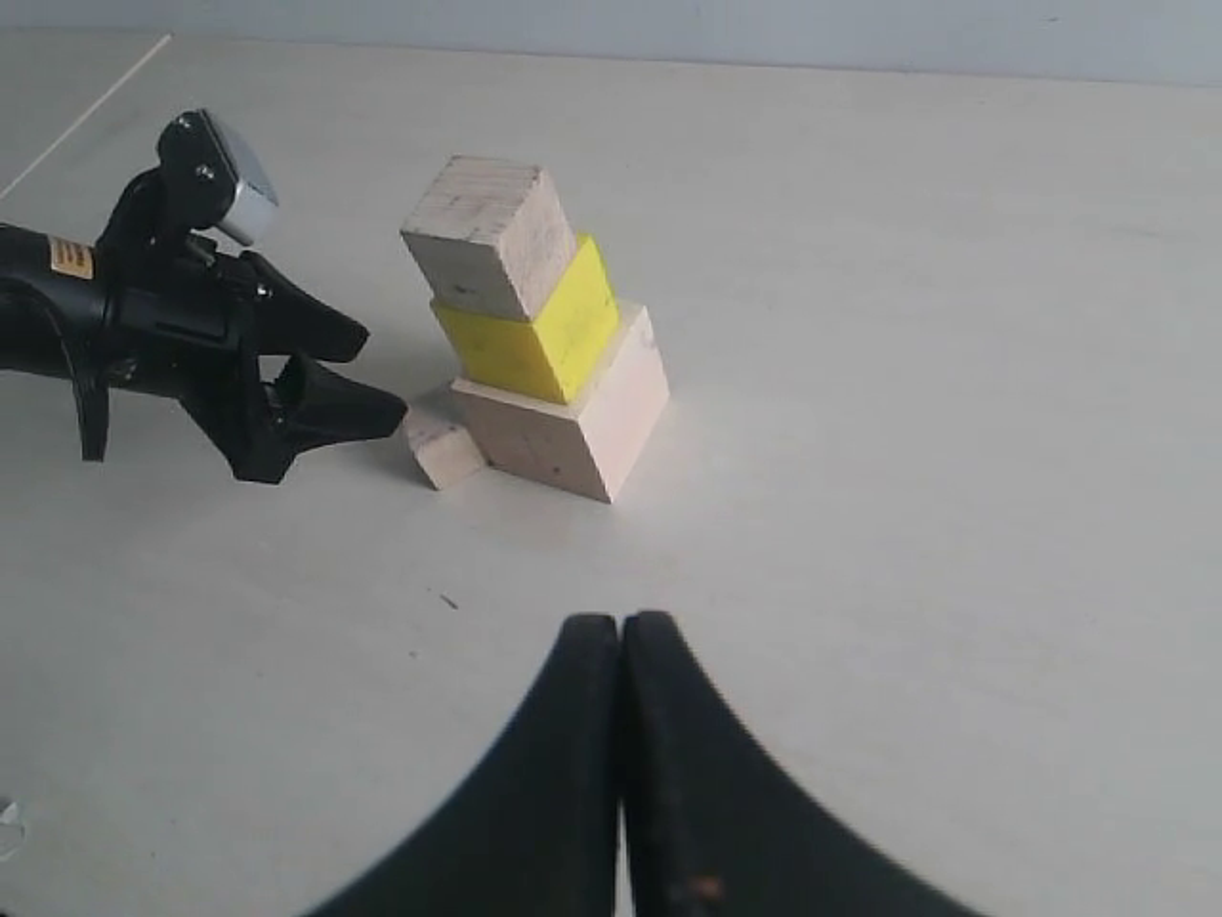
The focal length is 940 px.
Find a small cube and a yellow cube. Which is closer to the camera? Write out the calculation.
Small cube: pixel (489, 239), depth ≈ 38.5 cm
Yellow cube: pixel (545, 358), depth ≈ 44.0 cm
Compare the depths: 38.5 < 44.0
Answer: small cube
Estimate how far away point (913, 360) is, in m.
0.54
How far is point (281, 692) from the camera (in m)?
0.50
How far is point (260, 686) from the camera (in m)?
0.51
